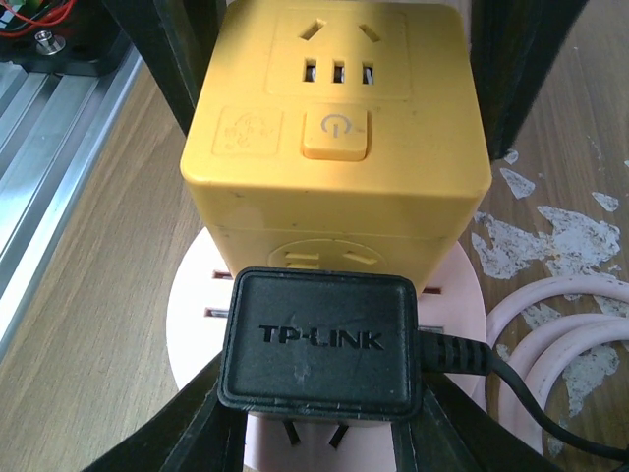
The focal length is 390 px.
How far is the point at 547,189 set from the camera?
0.567 ft

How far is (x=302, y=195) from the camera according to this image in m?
0.070

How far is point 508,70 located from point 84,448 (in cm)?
16.8

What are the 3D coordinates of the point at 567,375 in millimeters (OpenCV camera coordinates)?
(91, 49, 137)

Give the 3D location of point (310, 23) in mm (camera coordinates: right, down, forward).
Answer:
(-1, -48, 85)

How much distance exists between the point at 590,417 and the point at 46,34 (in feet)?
1.024

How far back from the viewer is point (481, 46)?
0.305ft

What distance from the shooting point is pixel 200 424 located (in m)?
0.062

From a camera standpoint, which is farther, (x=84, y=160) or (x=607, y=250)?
(x=84, y=160)

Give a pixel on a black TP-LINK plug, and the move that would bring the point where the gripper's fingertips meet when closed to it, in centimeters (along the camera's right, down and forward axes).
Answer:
(319, 339), offset (0.0, -1.5, -2.6)

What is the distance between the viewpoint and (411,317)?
72 mm

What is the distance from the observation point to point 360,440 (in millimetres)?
109

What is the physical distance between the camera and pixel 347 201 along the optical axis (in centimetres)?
7.1

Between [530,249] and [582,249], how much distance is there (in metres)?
0.022

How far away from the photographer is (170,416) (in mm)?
63

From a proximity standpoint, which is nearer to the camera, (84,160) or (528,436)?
(528,436)

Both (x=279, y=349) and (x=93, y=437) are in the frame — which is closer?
(x=279, y=349)

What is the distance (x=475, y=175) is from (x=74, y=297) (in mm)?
156
